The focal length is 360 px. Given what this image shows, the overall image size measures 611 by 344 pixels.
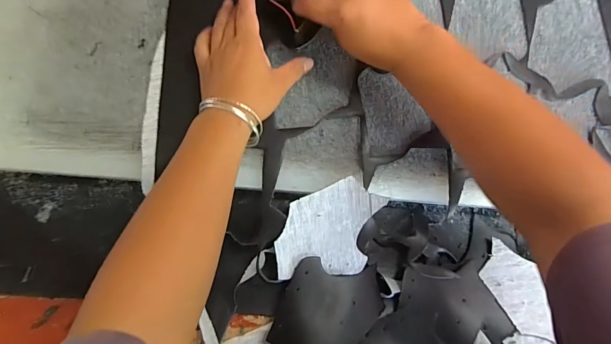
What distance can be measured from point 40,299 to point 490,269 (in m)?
0.501

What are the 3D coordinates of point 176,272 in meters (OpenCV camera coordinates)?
(-0.105, 0.082, 0.297)

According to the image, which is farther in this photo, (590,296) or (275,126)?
(275,126)

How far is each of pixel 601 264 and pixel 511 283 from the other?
20.8 centimetres

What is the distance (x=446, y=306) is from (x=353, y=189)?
0.557 feet

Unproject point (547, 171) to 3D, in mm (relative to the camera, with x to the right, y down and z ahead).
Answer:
(192, -1, 289)

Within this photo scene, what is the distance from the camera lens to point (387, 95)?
0.424m

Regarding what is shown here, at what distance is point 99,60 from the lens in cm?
40.8

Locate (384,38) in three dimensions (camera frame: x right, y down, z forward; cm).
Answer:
(7.4, -12.5, 34.1)

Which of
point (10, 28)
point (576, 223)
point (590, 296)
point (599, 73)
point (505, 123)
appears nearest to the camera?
point (590, 296)

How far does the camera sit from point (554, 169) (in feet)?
0.934

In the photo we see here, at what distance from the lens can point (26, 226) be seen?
401 mm

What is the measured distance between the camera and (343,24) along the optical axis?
0.344 meters

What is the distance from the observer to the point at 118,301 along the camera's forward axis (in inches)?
10.38

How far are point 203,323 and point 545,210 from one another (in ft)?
1.107

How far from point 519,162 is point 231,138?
25.1cm

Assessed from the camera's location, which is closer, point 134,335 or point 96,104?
point 134,335

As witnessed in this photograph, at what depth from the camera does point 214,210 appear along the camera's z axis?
1.077ft

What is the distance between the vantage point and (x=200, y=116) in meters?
0.348

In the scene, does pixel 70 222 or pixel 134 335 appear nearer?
pixel 134 335

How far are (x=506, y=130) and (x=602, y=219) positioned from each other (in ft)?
0.306

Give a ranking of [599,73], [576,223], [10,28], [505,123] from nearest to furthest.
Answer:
[576,223] → [505,123] → [10,28] → [599,73]

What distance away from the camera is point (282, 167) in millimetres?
403
